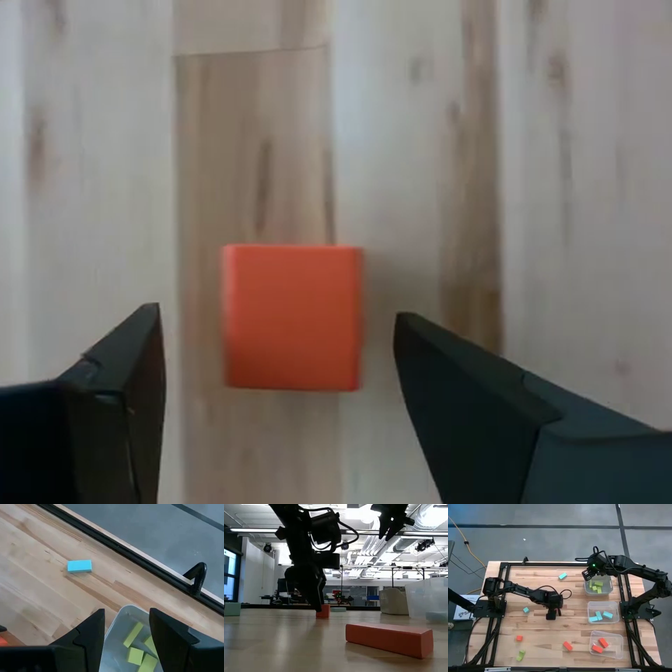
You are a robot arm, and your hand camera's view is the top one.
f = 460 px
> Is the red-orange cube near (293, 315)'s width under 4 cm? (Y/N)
Y.
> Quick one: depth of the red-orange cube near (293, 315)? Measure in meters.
Around 0.092 m.
